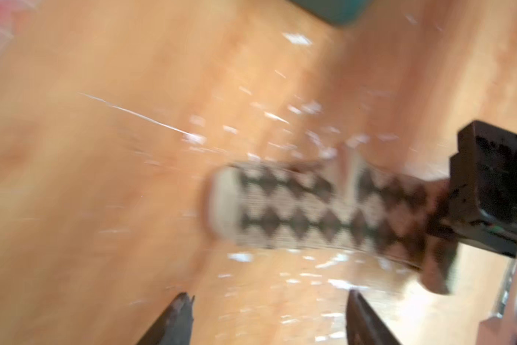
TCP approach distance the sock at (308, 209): 15.0 cm
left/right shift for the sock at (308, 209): 4.9 cm to the right
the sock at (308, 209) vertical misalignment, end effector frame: 7.0 cm down
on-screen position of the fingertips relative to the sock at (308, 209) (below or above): below
